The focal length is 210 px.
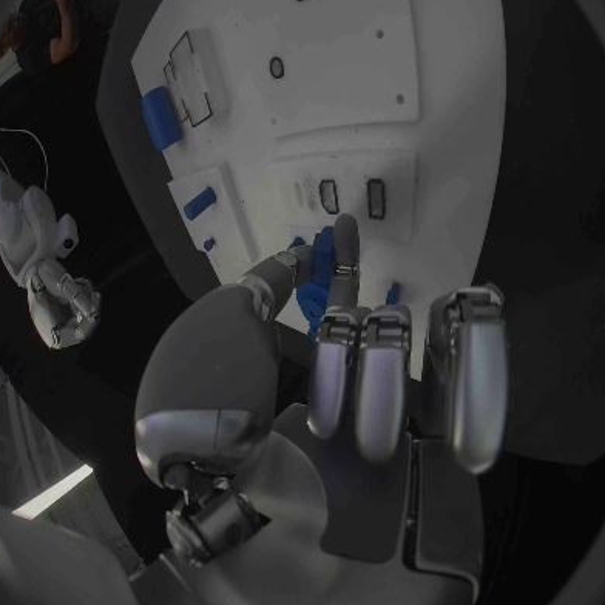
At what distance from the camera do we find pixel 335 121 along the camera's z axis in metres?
0.11

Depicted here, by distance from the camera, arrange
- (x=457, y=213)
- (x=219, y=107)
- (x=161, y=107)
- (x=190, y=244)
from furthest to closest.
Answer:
(x=190, y=244) → (x=161, y=107) → (x=219, y=107) → (x=457, y=213)

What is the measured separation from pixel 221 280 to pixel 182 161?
199mm

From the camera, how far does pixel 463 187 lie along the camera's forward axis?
0.321 feet

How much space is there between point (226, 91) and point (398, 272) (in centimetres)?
20.0

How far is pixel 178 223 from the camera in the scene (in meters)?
0.38

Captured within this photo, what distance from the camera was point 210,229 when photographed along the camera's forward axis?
271mm

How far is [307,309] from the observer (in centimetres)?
24.2

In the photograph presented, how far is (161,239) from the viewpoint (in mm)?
516

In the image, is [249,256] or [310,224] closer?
[310,224]

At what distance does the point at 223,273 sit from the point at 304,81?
0.32 m

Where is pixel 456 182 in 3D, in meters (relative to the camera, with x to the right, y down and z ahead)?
(0.094, -0.057, 0.099)

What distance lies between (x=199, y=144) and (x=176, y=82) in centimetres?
6.6

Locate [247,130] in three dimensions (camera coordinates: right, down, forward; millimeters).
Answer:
(-49, -123, 160)

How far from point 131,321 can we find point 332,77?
120.4 centimetres

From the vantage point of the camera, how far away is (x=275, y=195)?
0.18m

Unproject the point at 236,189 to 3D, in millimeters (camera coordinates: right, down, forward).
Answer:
(-74, -101, 215)

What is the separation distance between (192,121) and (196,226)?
151 mm

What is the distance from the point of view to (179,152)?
228 millimetres

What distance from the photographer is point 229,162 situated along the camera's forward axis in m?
0.20

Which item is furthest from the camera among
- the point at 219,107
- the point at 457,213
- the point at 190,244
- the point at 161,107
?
the point at 190,244

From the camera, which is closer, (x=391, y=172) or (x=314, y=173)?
(x=391, y=172)
